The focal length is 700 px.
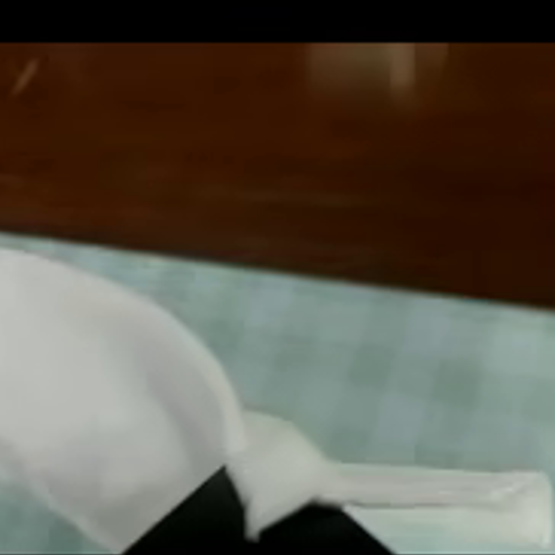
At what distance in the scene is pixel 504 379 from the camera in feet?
1.925

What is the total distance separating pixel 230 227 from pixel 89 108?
0.198 meters

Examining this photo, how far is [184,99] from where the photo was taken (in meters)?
0.724

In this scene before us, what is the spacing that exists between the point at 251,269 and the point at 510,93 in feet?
0.941

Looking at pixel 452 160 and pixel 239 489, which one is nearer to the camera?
pixel 239 489

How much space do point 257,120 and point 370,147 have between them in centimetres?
11.6

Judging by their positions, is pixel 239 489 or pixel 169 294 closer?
pixel 239 489

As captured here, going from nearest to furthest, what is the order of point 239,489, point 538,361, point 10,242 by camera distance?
1. point 239,489
2. point 538,361
3. point 10,242

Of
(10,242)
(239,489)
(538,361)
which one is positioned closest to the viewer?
(239,489)

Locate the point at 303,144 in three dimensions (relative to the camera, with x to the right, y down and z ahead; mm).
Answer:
(25, -131, 708)

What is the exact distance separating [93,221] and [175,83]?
0.626 ft

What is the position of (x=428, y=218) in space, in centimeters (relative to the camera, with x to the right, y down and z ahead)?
(14.3, -5.6, 67.6)

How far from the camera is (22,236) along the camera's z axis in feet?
2.748

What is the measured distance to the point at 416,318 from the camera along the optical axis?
25.01 inches

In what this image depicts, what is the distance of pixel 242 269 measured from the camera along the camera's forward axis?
2.345 ft

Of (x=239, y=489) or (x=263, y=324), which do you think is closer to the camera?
(x=239, y=489)

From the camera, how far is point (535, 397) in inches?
22.55

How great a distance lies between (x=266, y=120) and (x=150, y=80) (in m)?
0.127

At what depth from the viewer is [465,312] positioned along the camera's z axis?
62.5 cm

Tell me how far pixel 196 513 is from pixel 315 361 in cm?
50.2

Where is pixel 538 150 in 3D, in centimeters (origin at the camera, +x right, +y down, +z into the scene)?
(23.4, -11.3, 65.4)

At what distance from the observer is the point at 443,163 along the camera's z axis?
2.227 feet

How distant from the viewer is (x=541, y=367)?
0.583m
